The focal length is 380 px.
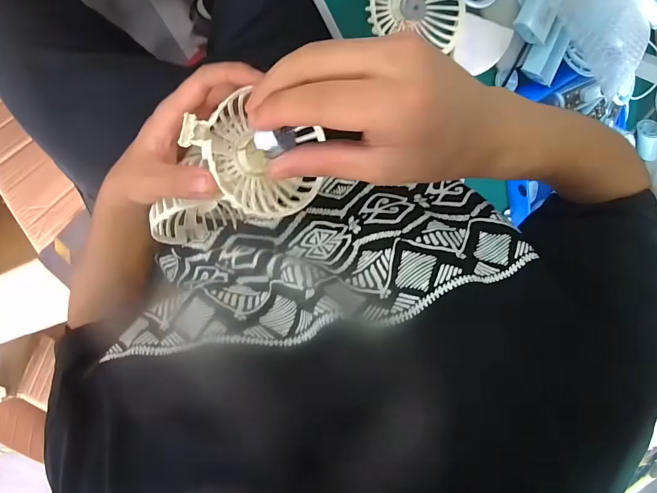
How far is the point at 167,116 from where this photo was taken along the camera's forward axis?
0.234 metres

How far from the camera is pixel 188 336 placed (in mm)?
258

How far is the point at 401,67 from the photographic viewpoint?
5.86 inches

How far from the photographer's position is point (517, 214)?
43.2cm

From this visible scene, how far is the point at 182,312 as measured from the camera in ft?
0.898

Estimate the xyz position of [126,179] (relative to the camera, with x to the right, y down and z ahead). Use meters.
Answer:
(-0.153, -0.049, 0.256)

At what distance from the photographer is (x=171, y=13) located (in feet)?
2.412

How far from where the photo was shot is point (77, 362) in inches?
9.64

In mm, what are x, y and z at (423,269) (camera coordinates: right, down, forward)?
(65, 17, 256)

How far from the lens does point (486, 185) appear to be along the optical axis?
42.0cm

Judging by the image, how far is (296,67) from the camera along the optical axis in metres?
0.166
